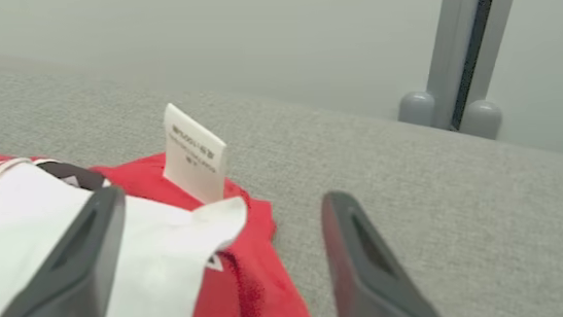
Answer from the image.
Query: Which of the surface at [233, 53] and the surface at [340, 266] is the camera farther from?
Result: The surface at [233, 53].
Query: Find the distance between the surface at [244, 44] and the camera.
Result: 0.660 meters.
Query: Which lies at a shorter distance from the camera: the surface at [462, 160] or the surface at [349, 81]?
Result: The surface at [462, 160].
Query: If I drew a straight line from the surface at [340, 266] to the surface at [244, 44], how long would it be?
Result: 0.595 meters.
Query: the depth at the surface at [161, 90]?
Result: 0.388 meters.
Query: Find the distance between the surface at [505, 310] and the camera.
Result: 0.203 meters.
